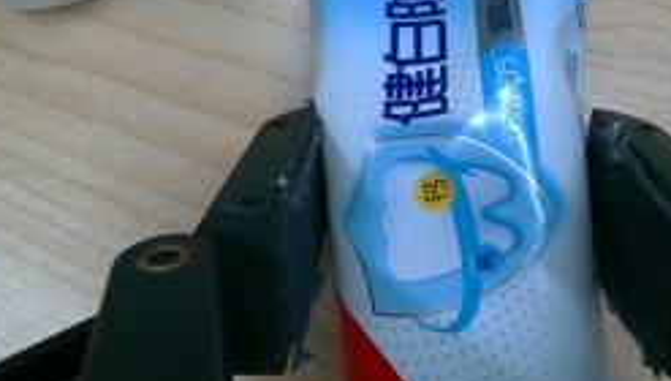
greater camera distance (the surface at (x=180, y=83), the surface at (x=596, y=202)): the surface at (x=180, y=83)
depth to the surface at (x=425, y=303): 8.3 centimeters
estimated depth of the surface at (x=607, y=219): 8.2 centimeters
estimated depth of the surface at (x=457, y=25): 9.4 centimeters
